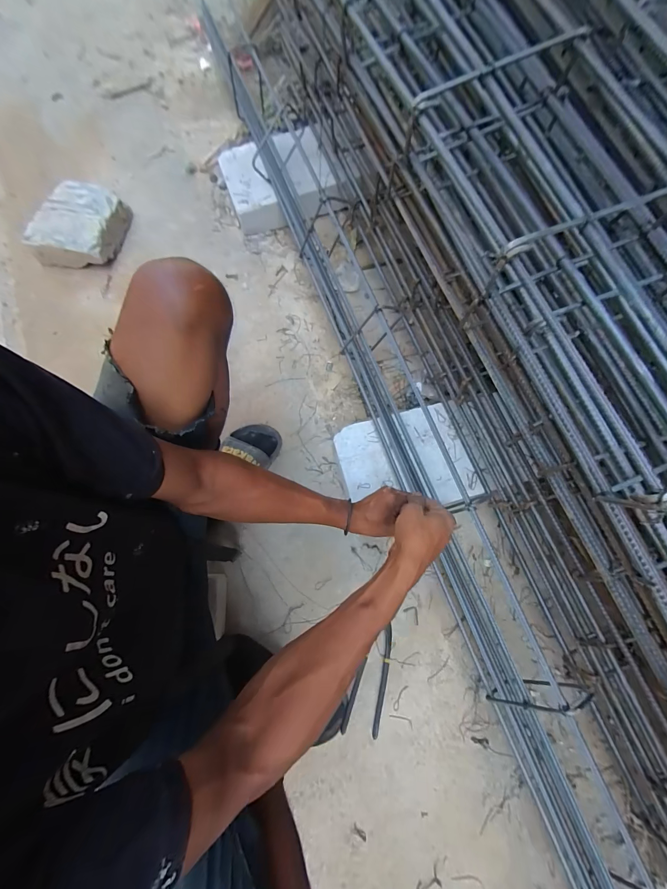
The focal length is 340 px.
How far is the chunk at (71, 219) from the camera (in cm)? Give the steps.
Opposite edges: (27, 224), (131, 224)
Real size ≈ 25.5 cm
Size in the image = 131 - 27 = 104 px
Depth = focal length · real size / size in the image = 340 · 25.5 / 104 = 83.4 cm
